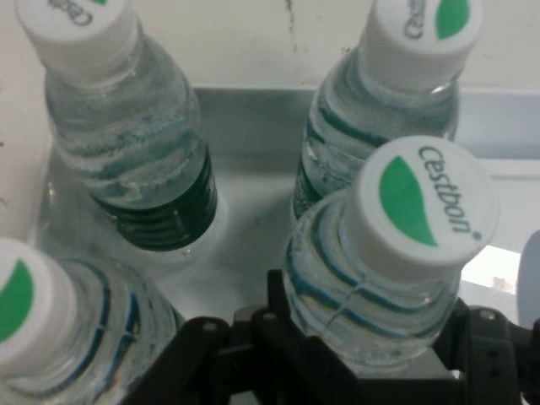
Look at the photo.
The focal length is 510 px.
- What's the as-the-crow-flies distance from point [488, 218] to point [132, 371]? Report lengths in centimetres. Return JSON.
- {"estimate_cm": 11.6}
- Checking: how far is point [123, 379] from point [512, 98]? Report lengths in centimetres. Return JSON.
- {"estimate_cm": 23.3}
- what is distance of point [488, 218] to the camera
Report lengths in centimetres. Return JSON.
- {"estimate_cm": 10.7}
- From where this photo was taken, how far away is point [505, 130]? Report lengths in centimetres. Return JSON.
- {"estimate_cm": 29.9}
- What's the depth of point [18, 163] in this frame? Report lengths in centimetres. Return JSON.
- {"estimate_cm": 32.5}
